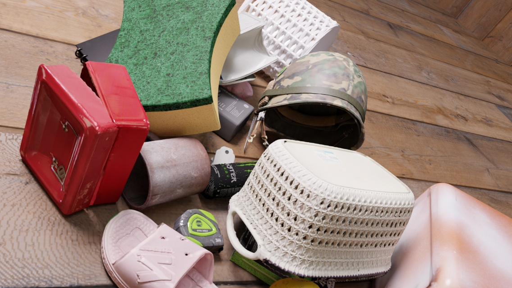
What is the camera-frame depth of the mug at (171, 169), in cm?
59.0
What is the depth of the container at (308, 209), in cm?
58.5
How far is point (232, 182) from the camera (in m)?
0.628
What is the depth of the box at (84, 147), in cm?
52.9
